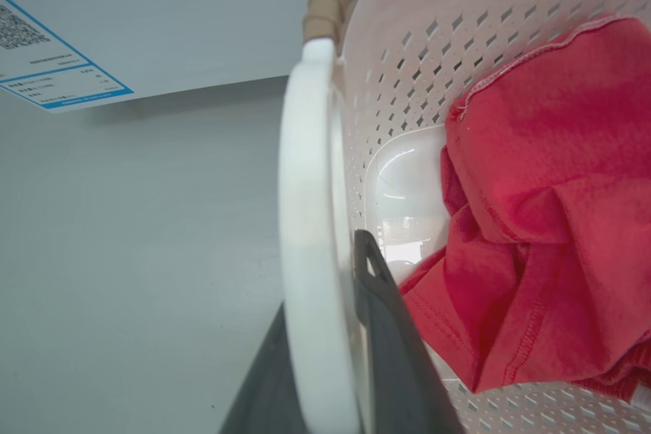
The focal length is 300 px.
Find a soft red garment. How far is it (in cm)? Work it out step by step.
Pixel: (569, 291)
Endpoints: (562, 37), (562, 380)
Apparent size = 380 - 37 = 343 px
Actual size ≈ 17.8 cm
Depth = focal length · actual size / apparent size = 300 · 17.8 / 343 = 15.6 cm
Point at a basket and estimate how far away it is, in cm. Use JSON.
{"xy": [386, 68], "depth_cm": 15.1}
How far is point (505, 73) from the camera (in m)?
0.162
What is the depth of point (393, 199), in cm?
21.1
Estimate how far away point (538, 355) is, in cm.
15.3
